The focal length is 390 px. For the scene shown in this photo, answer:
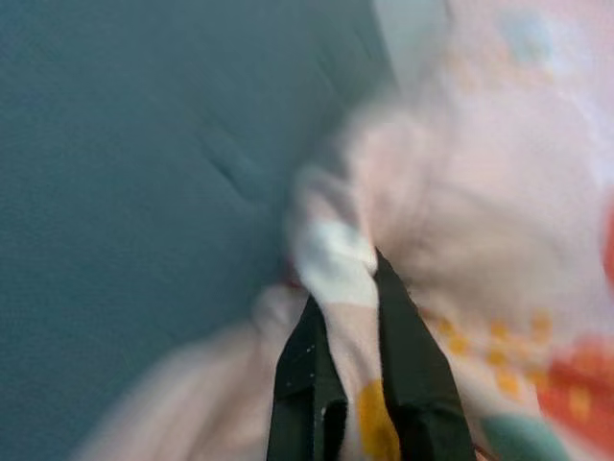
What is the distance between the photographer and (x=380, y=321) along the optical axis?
6.8 centimetres

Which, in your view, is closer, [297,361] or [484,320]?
[297,361]

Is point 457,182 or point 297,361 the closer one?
point 297,361

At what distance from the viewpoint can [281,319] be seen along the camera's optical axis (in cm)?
10.4

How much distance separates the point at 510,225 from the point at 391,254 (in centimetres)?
3.2

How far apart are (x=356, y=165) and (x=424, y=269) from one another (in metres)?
0.031

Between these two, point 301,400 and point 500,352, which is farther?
point 500,352

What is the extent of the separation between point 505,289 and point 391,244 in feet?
0.101

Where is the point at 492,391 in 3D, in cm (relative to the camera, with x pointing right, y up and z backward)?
(3.8, -3.3, -8.0)

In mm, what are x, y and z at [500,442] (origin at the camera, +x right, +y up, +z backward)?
(37, -41, -75)

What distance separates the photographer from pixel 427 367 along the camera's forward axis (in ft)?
0.208

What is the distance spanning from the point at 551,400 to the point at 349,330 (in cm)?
5.7

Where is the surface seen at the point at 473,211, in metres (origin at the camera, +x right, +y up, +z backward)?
(0.041, 0.005, -0.098)

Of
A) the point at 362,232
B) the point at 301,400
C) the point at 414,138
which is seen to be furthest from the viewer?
the point at 414,138

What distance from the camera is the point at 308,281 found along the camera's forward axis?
0.076m

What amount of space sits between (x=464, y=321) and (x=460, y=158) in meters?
0.042

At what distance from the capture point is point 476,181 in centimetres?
10.1

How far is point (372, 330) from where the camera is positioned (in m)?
0.067

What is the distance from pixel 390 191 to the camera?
0.324 ft

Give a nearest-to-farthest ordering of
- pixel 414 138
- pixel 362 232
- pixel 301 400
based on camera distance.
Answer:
1. pixel 301 400
2. pixel 362 232
3. pixel 414 138

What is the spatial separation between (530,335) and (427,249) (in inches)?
1.27

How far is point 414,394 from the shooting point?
0.204 feet

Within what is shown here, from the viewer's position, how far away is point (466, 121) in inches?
4.25
